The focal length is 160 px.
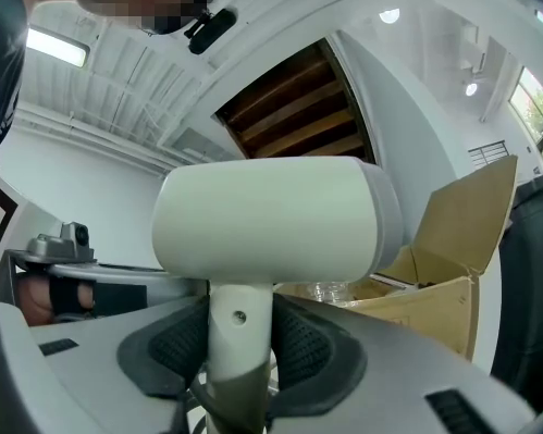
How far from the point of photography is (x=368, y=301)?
0.306m

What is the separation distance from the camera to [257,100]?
1.426 meters

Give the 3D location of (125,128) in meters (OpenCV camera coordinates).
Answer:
(-1.948, -1.228, 1.543)

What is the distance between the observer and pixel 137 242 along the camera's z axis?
1.862 metres

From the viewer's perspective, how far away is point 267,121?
1.609 metres

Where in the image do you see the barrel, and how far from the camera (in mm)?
[268,220], 65 mm

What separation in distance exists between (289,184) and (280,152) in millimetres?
1868

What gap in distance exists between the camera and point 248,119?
1.627 metres

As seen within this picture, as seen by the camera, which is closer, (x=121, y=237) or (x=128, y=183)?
(x=121, y=237)

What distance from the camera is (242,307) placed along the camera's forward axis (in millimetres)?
76

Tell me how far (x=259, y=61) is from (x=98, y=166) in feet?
7.977

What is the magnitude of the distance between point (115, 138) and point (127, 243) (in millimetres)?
1452

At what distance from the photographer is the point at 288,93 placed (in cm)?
136.8

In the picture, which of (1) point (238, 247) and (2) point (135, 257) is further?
(2) point (135, 257)

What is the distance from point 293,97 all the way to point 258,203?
1.808 metres

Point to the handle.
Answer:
(237, 342)

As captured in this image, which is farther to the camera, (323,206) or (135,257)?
(135,257)

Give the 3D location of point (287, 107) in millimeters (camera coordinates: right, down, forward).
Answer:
(194, -1104, 1488)

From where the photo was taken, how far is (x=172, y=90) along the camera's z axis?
1.287 metres
